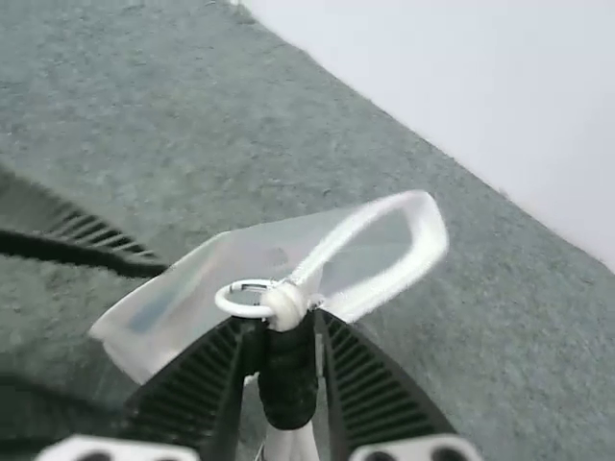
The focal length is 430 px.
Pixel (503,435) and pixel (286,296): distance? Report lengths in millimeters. Close to 317mm.
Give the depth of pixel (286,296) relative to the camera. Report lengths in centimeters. Maybe 13cm.
